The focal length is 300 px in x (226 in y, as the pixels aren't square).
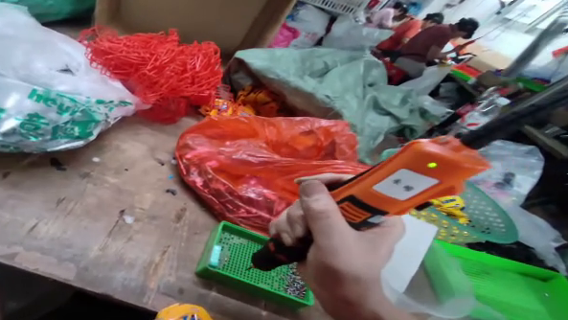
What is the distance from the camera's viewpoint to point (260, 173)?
1.512ft

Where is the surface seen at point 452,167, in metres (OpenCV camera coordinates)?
(0.084, 0.006, 0.193)

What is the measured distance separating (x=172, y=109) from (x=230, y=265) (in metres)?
0.371

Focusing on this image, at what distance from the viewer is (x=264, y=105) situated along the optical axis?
0.726m

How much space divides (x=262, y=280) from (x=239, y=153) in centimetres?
21.4

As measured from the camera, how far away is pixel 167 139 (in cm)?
51.0

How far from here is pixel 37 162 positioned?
1.078ft

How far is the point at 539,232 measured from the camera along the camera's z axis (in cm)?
87.7

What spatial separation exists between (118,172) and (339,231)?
1.056 feet

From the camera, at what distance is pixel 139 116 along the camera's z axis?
0.505 meters

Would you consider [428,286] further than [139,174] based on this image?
Yes

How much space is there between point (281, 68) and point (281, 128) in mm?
219

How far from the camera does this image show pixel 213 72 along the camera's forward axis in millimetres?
565

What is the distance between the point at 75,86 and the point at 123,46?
0.393ft

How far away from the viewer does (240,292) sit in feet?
1.146

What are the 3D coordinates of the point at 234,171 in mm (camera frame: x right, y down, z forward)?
(-73, 22, 449)

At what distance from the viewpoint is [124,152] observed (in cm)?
43.2

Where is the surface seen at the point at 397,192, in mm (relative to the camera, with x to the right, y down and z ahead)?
(64, 27, 206)

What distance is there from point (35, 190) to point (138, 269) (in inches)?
7.04
